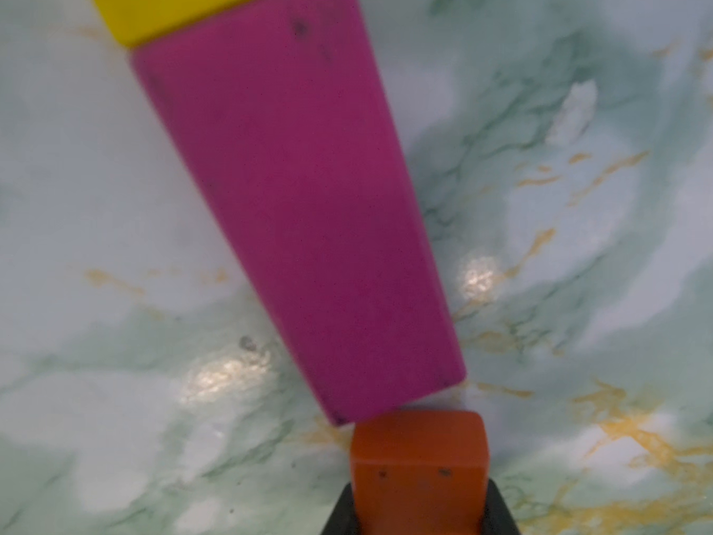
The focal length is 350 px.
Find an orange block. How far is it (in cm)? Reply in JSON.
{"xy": [420, 452], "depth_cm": 7.6}
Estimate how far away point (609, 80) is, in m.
0.064
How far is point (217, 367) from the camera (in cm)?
7.7
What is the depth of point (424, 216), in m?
0.068
